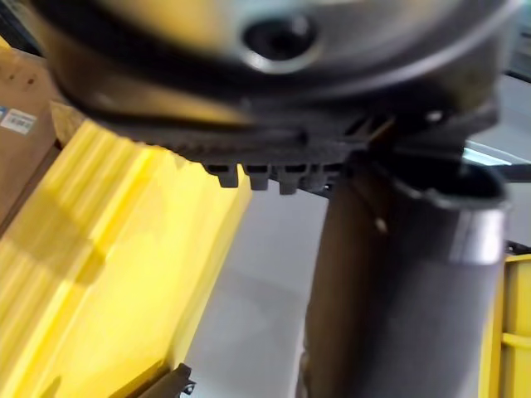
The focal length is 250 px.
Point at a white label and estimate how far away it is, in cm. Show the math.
Location: (17, 120)
Edges: (14, 131), (22, 112)
Size in pixels = √((22 - 14)² + (131 - 112)²) = 21 px
Real size ≈ 2.9 cm
Depth = focal length · real size / size in pixels = 250 · 2.9 / 21 = 34.5 cm
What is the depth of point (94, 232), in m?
0.138
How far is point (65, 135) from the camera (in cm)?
33.4
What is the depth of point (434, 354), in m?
0.053
